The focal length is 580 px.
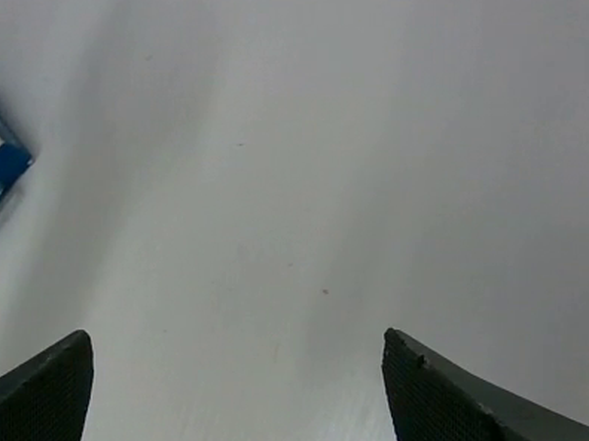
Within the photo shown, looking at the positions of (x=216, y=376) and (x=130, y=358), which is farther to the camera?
(x=130, y=358)

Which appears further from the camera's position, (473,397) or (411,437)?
(411,437)

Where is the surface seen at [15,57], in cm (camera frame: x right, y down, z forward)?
(-28.1, -16.5, 57.3)

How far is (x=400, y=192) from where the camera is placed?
337mm

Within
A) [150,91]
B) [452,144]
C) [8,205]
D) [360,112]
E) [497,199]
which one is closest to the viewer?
[497,199]

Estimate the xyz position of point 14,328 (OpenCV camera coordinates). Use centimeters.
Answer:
(-22.5, 8.7, 44.4)

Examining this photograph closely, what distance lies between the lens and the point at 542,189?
30.3 cm

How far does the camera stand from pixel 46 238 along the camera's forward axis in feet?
1.51

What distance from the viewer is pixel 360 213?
343mm

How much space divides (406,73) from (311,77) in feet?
0.21

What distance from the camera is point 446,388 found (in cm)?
10.5

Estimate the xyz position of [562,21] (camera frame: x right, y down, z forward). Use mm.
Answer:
(142, -105, 330)

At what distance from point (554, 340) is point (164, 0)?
0.40m

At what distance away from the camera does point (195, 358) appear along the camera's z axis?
35.9 cm

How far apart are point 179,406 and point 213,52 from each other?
0.26m

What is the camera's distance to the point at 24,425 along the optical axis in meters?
0.10

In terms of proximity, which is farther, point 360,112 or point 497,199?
point 360,112

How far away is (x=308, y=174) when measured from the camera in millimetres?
368

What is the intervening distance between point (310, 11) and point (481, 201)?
188 millimetres

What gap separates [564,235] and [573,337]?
0.05m

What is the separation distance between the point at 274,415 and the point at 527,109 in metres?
0.21

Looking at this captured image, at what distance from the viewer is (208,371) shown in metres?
0.35

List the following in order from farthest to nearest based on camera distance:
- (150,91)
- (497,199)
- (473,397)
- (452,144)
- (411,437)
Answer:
(150,91), (452,144), (497,199), (411,437), (473,397)
